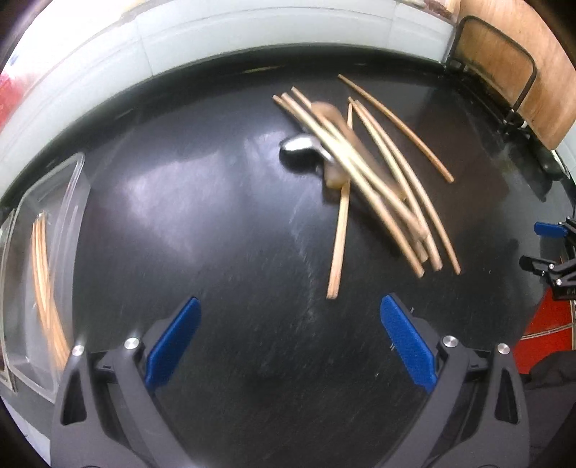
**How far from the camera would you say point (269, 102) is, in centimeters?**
Roughly 24.9 cm.

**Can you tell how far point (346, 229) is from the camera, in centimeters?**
It's 17.4 cm away.

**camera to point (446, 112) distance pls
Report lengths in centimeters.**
Depth: 27.6 cm.

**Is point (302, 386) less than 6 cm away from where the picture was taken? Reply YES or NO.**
NO.

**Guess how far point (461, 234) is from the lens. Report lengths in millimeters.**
I'd say 175 mm.

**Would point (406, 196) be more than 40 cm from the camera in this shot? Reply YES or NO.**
NO.

